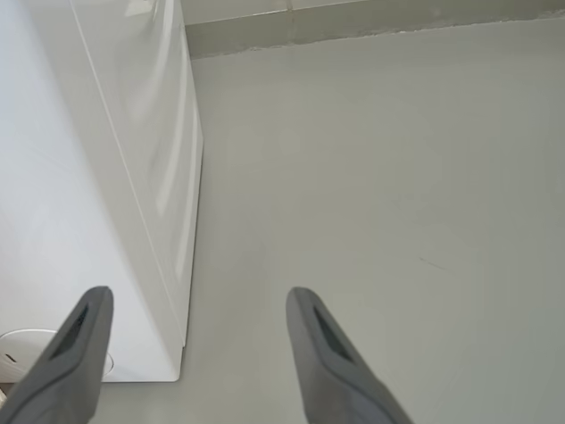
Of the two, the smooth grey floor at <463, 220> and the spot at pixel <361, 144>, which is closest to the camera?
smooth grey floor at <463, 220>
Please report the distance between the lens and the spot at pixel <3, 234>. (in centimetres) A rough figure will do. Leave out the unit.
26
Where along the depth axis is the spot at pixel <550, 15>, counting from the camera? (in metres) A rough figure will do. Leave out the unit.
1.05
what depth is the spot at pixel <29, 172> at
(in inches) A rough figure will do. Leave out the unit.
9
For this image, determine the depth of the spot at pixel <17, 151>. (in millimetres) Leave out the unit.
220
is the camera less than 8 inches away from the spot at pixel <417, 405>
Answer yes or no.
No.
